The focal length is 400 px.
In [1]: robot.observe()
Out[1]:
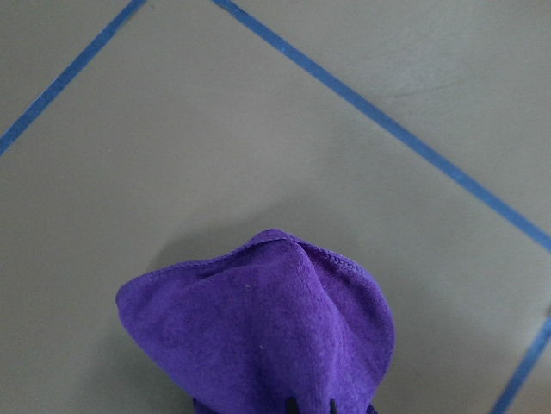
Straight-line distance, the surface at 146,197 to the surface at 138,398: 0.149 meters.
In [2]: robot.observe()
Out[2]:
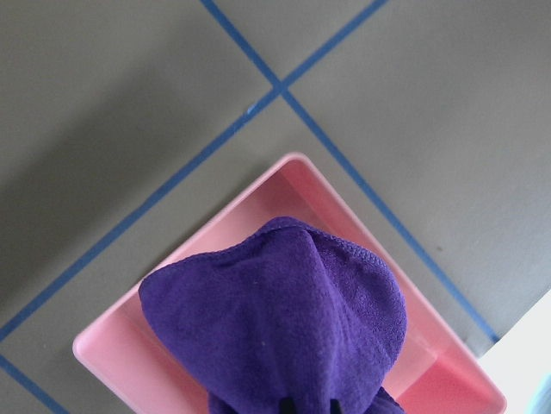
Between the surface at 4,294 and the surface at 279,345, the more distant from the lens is the surface at 4,294.
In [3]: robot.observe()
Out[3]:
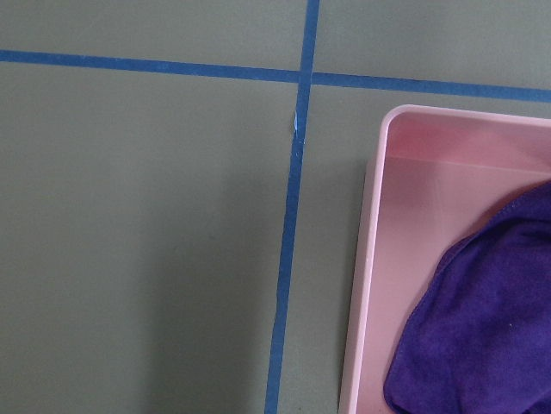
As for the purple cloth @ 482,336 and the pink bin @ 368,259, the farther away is the purple cloth.
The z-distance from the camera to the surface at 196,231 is 0.333 meters.
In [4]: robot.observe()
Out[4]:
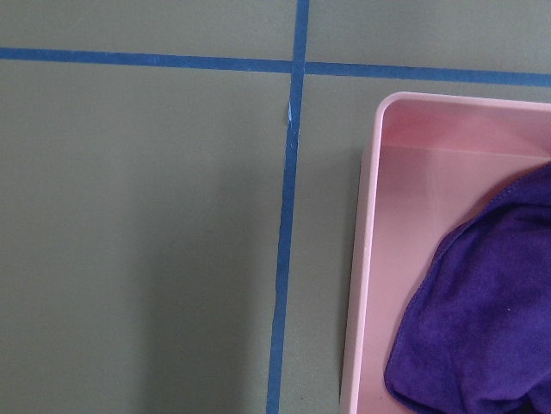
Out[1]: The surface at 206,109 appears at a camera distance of 0.324 meters.
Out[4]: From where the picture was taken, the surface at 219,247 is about 0.330 meters away.
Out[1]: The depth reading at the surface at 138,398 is 0.291 meters.
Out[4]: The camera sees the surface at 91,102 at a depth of 0.336 meters.
